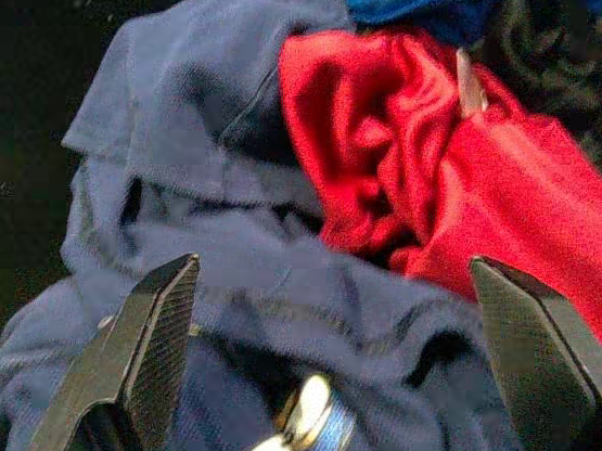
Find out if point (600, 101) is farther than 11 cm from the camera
yep
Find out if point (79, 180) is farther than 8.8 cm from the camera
yep
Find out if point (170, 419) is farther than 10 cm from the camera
nope
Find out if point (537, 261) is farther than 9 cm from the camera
yep
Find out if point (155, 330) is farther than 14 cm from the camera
nope
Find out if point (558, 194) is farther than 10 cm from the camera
yep
